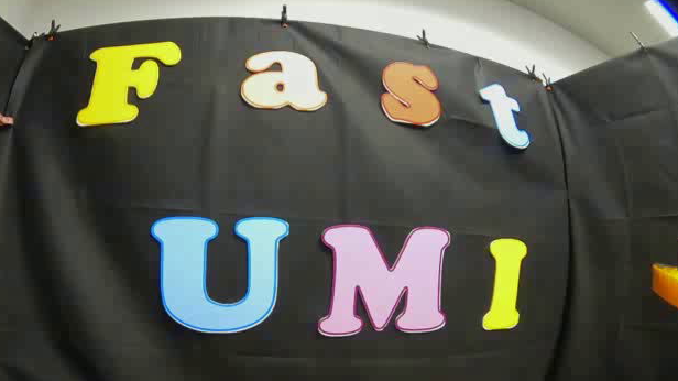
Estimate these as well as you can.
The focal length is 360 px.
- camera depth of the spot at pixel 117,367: 623 millimetres.
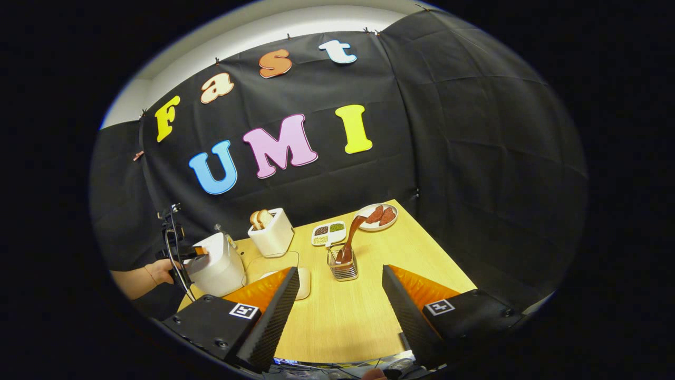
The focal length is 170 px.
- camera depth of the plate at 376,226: 688 millimetres.
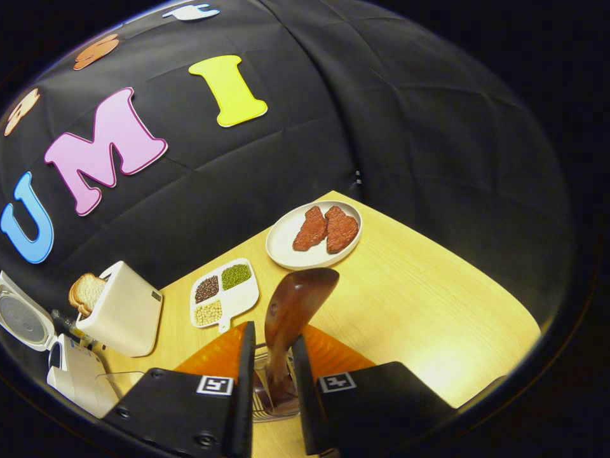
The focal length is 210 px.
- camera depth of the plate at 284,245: 416 millimetres.
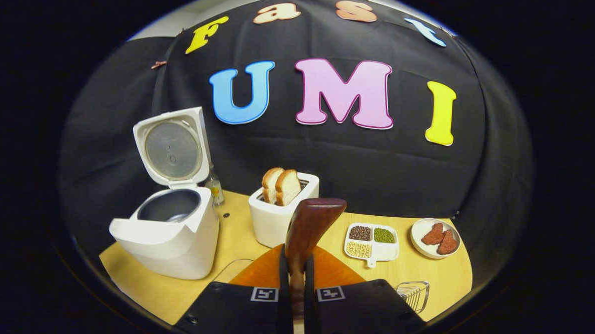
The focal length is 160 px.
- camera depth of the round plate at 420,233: 355 millimetres.
